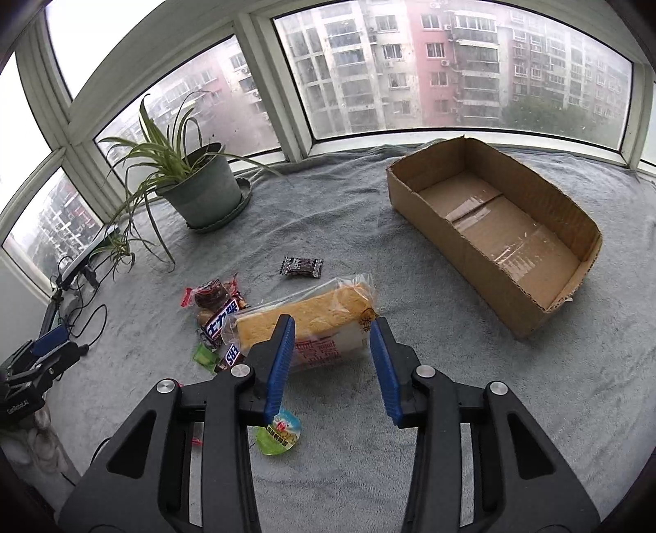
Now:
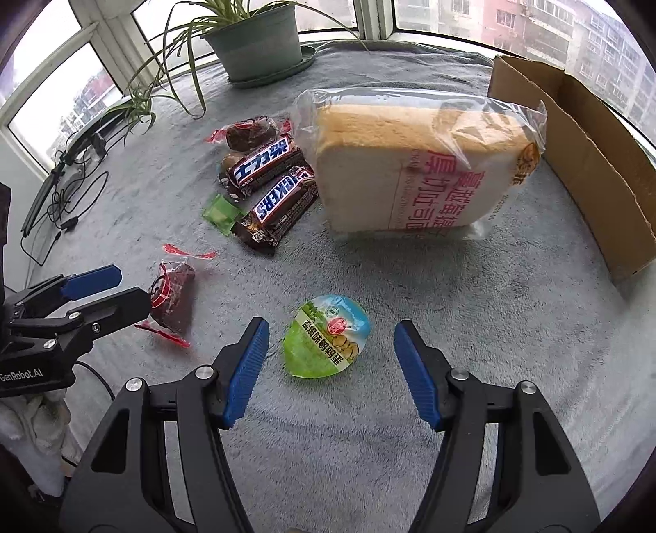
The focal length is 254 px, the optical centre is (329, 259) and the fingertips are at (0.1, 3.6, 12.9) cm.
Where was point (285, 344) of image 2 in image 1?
[257, 438]
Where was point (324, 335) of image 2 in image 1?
[275, 431]
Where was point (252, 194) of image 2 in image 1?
[222, 344]
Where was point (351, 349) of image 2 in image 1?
[292, 437]
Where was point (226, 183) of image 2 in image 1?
[203, 335]
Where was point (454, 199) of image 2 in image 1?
[327, 352]
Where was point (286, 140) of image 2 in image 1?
[235, 302]
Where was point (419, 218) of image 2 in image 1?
[315, 360]
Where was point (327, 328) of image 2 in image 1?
[276, 428]
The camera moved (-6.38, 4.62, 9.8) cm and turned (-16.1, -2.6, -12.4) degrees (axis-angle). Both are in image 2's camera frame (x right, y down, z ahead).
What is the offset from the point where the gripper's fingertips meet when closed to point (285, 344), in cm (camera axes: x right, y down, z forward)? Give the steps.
In image 1: (257, 438)
Lens distortion: too large to triangulate
Estimated depth ~ 13.5 cm
Right of the camera ~ -2.5 cm
Down from the camera ~ 4.7 cm
Offset = (right, down, depth) - fingertips = (-2.5, 4.7, 13.5) - (0.1, 3.6, 12.9) = (-2.6, 1.1, 0.6) cm
Between the fingers? maybe
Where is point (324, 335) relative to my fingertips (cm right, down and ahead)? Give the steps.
In image 1: (275, 431)
Lens distortion: too large to triangulate
Estimated depth ~ 12.6 cm
Right of the camera = (x - centre x) * depth / focal length = (324 - 329) * 12.6 / 254 = -0.2 cm
Down from the camera = (y - centre y) * depth / focal length = (335 - 259) * 12.6 / 254 = 3.8 cm
Offset = (right, down, depth) - fingertips = (-0.2, 3.8, 12.6) - (0.1, 3.6, 12.9) = (-0.3, 0.2, -0.3) cm
Between the fingers? yes
